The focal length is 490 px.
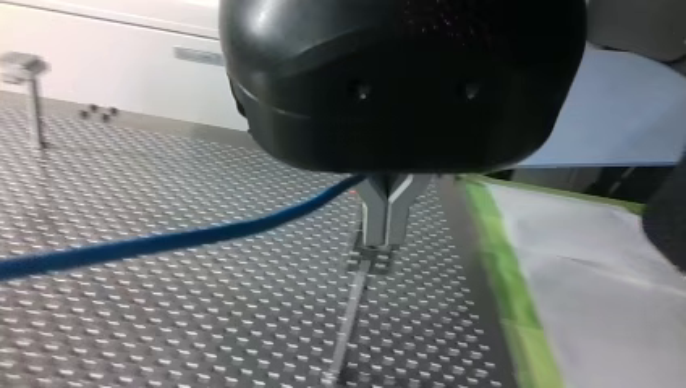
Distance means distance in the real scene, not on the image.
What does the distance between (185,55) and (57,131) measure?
56.7 cm

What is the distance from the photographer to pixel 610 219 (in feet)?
2.469

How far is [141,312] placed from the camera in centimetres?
40.0

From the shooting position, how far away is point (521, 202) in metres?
0.728

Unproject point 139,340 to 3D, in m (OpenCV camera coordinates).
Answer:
(-0.159, 0.100, 0.375)

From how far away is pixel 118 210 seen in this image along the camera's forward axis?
517 mm

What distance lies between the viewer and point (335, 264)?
1.658 ft

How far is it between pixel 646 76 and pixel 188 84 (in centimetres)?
102.4

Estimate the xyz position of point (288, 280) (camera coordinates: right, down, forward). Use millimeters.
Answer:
(-57, 68, 468)

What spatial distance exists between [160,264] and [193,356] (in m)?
0.118

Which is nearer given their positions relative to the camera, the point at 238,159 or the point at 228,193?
the point at 228,193

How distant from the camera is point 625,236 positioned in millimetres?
711

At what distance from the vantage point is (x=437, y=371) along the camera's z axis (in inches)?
15.83

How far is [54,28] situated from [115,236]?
0.888 m

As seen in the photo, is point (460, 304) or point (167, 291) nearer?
point (167, 291)

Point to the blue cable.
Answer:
(162, 241)

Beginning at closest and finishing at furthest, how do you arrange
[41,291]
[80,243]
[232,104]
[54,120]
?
[41,291] → [80,243] → [54,120] → [232,104]

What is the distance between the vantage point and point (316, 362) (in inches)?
15.20
